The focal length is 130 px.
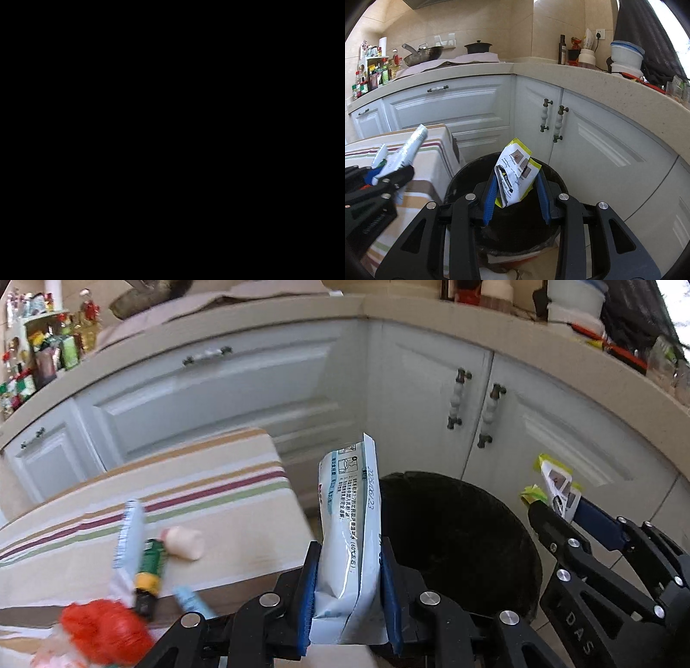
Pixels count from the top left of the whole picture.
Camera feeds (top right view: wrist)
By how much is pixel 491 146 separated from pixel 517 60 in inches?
25.71

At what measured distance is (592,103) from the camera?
10.31 inches

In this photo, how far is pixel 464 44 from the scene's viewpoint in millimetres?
878

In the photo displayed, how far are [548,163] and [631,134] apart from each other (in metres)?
0.355

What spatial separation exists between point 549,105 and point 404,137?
48.2 centimetres

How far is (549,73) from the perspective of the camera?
35.6 cm

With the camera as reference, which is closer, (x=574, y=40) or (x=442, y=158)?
(x=442, y=158)

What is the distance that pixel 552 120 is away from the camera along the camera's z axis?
16.63 inches

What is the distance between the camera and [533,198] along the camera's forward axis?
1.014 feet

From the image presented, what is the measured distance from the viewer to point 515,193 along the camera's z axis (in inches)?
4.11

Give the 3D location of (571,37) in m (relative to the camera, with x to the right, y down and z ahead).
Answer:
(0.372, -0.706, 0.673)

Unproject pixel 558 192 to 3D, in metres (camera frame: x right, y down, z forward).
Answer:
(0.028, 0.036, 0.082)

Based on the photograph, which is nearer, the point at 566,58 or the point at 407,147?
the point at 407,147

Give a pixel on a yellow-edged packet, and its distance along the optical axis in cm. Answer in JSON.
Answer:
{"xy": [515, 177], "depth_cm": 10.9}

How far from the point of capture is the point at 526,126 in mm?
647

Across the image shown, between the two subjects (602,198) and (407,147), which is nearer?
(407,147)

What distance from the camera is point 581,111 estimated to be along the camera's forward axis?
30.1 cm

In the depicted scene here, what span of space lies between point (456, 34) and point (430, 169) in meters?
1.193
